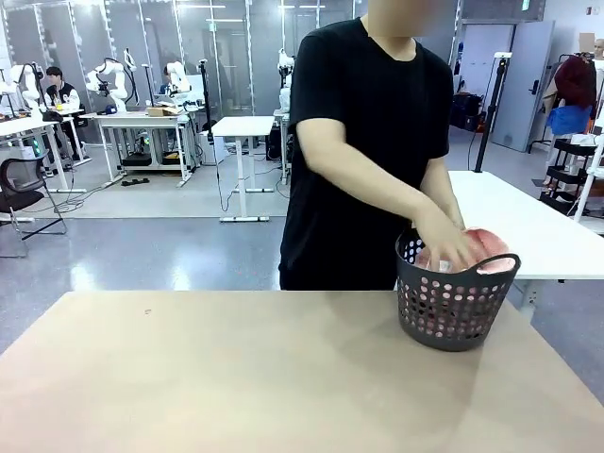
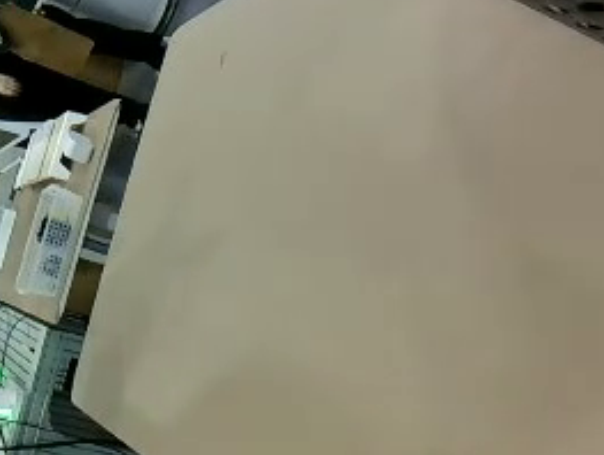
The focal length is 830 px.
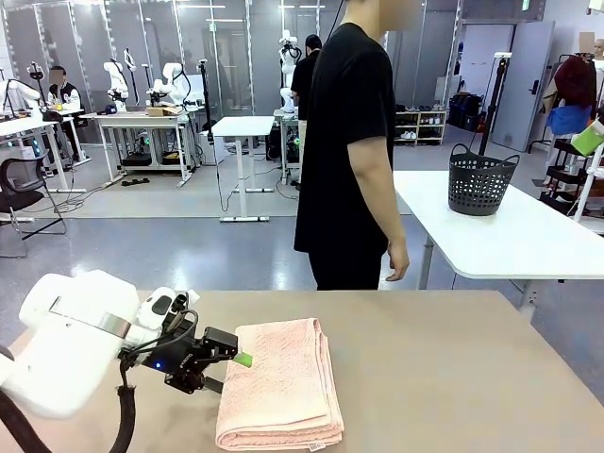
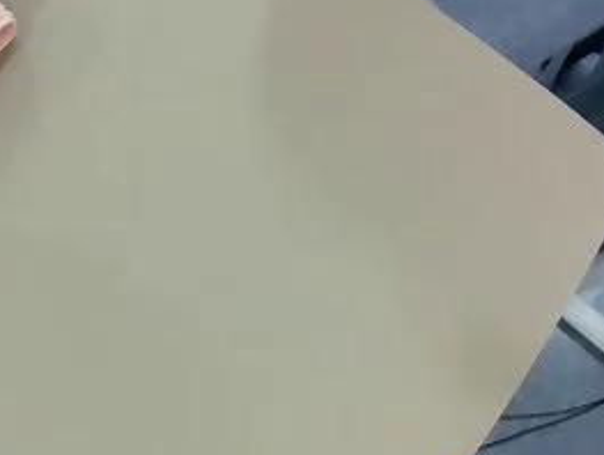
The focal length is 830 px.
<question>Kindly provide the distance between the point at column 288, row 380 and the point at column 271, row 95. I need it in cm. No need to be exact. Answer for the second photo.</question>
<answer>33 centimetres.</answer>
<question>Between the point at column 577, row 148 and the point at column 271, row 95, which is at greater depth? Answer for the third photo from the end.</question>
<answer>The point at column 271, row 95.</answer>
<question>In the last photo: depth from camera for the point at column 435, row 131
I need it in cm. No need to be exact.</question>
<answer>68 centimetres.</answer>
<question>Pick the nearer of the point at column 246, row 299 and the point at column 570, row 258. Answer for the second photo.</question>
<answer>The point at column 570, row 258.</answer>
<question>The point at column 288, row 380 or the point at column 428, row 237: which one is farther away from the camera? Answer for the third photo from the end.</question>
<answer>The point at column 288, row 380.</answer>
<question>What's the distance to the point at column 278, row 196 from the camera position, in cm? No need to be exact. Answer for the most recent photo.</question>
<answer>65 centimetres.</answer>
